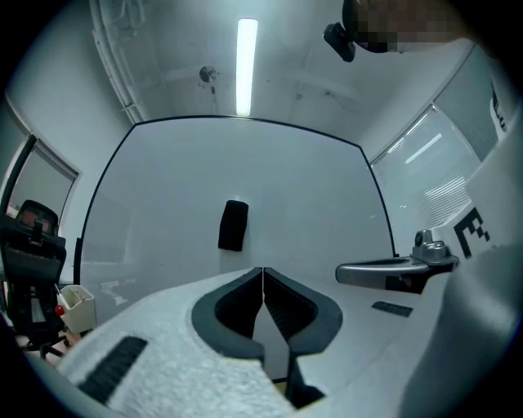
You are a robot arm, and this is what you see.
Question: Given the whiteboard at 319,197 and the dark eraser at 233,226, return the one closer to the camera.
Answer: I'd say the dark eraser.

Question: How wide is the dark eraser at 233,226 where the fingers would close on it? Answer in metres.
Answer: Around 0.061 m across.

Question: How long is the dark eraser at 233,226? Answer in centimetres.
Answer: 11.1 cm.

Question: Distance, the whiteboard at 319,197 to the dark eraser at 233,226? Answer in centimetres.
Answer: It's about 26.6 cm.

